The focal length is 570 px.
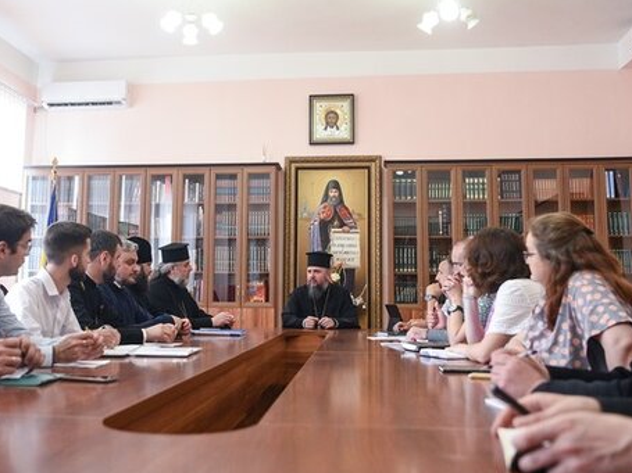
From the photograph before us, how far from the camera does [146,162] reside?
6.18 m

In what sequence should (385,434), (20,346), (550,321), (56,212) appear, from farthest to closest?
(56,212)
(550,321)
(20,346)
(385,434)

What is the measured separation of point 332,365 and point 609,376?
2.96ft

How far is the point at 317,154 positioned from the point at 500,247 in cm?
368

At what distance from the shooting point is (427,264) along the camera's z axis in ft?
18.9

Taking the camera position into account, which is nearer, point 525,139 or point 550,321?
point 550,321

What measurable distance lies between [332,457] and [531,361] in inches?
25.3

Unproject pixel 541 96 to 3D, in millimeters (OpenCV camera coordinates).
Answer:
(2320, -1456, 6099)

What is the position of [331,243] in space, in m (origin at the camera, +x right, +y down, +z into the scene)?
(0.15, 0.07, 5.94)

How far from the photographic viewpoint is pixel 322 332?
4271 mm

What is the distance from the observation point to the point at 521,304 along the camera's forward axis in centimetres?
228

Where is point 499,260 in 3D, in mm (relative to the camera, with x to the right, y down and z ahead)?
(830, 108, 2665)

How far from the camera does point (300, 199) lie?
6.00 meters

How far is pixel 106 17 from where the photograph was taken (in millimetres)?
5277

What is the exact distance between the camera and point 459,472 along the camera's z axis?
826 millimetres

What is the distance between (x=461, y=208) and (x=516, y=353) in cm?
383

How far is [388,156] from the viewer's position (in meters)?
6.10

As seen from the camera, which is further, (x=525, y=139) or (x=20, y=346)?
(x=525, y=139)

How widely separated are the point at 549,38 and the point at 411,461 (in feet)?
19.7

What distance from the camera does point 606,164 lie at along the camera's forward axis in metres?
5.74

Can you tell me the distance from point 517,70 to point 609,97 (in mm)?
950

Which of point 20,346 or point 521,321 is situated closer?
point 20,346

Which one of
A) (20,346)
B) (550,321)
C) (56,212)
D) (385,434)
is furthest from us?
(56,212)
